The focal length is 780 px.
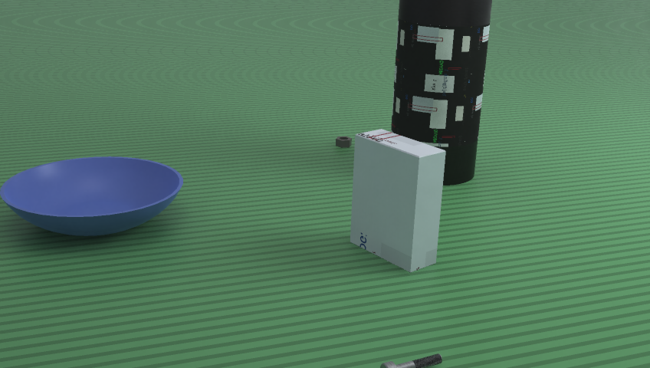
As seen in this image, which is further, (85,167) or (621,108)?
(621,108)

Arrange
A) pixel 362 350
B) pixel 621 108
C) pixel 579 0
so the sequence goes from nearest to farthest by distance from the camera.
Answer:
pixel 362 350 < pixel 621 108 < pixel 579 0

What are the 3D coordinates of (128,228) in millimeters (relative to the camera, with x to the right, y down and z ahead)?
(-156, 35, 619)

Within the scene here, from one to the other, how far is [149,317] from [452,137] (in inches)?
14.31

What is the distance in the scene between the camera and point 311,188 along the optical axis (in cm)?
74.7

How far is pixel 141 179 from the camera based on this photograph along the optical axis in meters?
0.704

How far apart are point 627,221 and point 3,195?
52.9 cm

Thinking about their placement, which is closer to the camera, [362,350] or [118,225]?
[362,350]

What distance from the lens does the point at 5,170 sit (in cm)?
76.8

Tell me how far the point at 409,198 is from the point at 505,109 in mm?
544

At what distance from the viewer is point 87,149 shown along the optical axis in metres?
0.838

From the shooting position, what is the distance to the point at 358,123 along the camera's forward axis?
97.6 centimetres

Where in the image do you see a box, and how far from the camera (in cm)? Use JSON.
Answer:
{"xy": [397, 198], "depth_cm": 57.8}

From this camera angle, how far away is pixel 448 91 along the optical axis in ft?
2.412

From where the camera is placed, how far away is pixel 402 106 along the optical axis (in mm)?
760

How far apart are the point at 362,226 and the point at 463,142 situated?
0.192m

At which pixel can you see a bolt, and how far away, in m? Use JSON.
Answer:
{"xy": [415, 363], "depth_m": 0.455}

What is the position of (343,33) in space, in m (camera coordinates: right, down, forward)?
(0.038, -0.316, 1.638)

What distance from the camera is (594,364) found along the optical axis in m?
0.474
